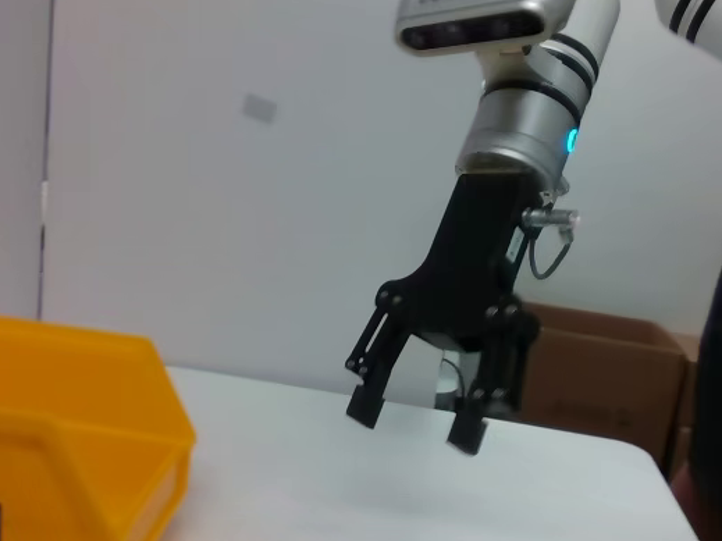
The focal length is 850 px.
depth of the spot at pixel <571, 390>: 260 cm.
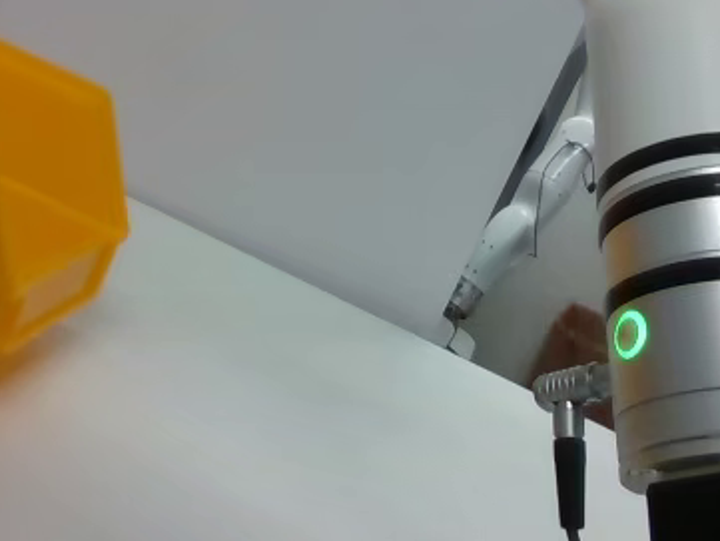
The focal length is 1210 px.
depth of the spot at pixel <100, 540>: 43 cm.
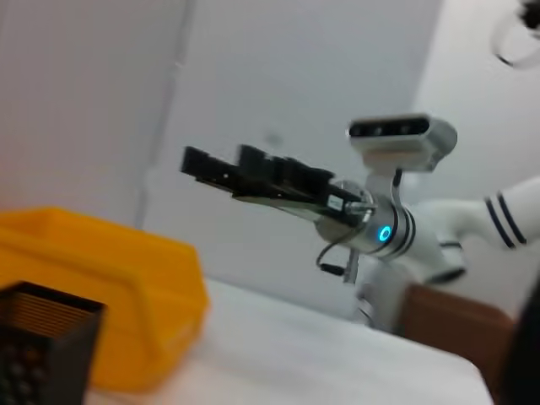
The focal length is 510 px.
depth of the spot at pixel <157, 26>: 79 cm.
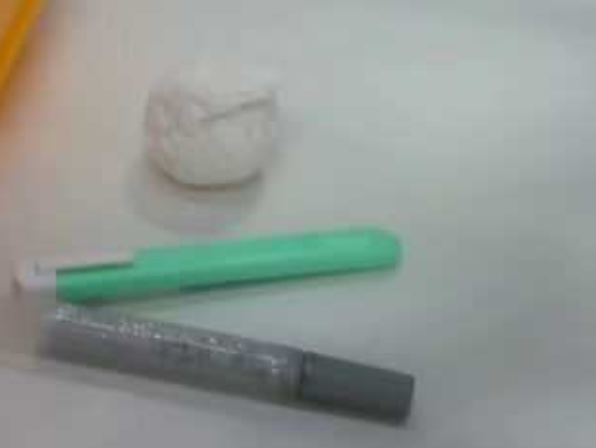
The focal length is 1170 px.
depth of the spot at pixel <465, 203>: 43 cm.
